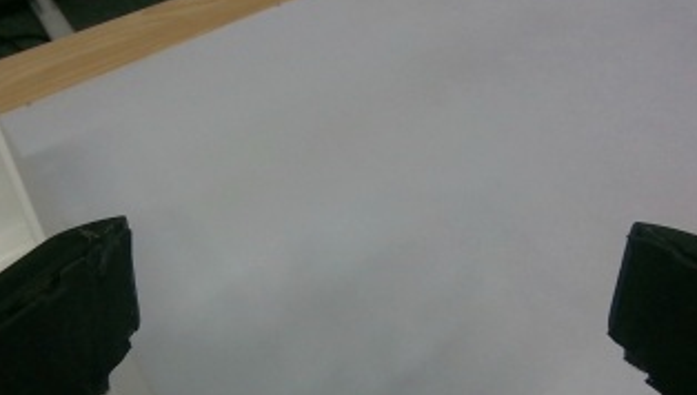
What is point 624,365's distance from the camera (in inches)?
8.50

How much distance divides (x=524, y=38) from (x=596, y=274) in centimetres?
20.6

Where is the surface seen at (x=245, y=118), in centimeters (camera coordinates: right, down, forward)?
(-6.6, -5.0, 30.8)

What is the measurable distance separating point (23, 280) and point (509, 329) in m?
0.207

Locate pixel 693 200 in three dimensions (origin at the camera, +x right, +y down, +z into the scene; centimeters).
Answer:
(19.6, 0.2, 28.0)

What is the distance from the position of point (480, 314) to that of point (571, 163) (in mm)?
123

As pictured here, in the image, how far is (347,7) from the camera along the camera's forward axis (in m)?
0.396

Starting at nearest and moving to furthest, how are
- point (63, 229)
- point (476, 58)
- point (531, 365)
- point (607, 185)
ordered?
point (531, 365), point (63, 229), point (607, 185), point (476, 58)

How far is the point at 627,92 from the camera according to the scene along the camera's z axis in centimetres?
34.0

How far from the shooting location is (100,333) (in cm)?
7.3

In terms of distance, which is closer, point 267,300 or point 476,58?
point 267,300

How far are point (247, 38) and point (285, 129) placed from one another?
103mm

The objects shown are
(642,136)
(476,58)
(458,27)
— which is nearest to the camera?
(642,136)

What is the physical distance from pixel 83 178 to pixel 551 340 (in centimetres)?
26.2

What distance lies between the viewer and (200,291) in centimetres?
22.9

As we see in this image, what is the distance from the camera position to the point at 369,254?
247 mm

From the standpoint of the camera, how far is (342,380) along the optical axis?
0.672ft

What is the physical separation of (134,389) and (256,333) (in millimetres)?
56

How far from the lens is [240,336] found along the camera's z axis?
21.6 centimetres

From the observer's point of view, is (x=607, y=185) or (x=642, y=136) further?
(x=642, y=136)

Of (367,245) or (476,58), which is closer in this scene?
(367,245)

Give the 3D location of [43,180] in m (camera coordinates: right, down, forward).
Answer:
(-0.175, -0.010, 0.269)

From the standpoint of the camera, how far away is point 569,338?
22.3 centimetres
